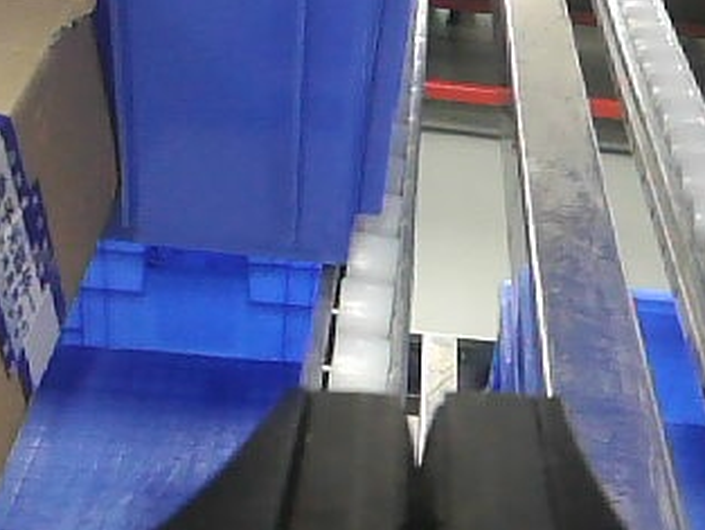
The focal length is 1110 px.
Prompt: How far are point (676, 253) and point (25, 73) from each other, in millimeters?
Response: Close to 319 mm.

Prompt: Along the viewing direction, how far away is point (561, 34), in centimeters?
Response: Close to 66.5 cm.

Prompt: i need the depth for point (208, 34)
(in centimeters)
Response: Point (208, 34) sits about 38.6 cm away.

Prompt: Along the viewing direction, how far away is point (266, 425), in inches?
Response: Estimated at 4.4 in.

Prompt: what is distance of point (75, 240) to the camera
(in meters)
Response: That's 0.378 m.

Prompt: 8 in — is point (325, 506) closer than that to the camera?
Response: Yes.

